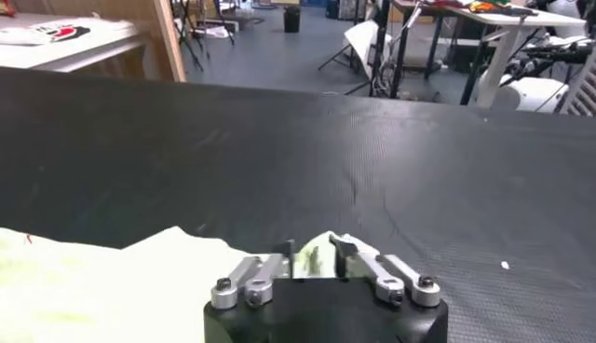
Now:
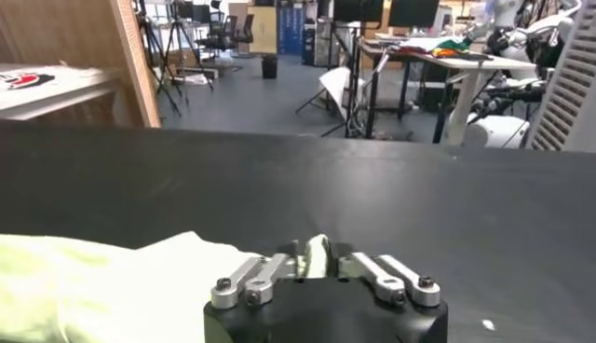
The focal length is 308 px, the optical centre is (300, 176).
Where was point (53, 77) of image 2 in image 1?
[89, 30]
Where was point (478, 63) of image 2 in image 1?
[519, 19]
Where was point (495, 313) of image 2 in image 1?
[512, 257]
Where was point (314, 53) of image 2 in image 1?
[339, 5]
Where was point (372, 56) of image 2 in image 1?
[403, 9]
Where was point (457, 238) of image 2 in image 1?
[483, 194]
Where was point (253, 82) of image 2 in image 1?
[275, 36]
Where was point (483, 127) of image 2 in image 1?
[517, 89]
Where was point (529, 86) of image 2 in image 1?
[574, 45]
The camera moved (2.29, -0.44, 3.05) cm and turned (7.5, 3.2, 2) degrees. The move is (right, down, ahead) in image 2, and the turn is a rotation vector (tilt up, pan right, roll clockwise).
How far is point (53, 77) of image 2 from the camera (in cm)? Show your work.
In image 1: (89, 30)
Lens distortion: small
With the camera's turn undone = (89, 30) rotated by (-7.5, -3.2, -2) degrees = (70, 79)
Parallax in x = 70 - 53 = 17 px
Pixels from centre = 70 - 300 = -230 px
Depth = (focal length × move right - pixels from centre × move ahead) / parallax = (308 × 2.29 - (-230) × 3.05) / 17 = (705.32 - (-701.5)) / 17 = 1406.82 / 17 = 82.8 cm
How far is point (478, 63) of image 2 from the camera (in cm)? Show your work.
In image 1: (519, 19)
Lens distortion: small
With the camera's turn undone = (519, 19) rotated by (-7.5, -3.2, -2) degrees = (479, 65)
Parallax in y = 65 - 63 = 2 px, too small to triangulate
Depth by eye ≈ 120.1 cm
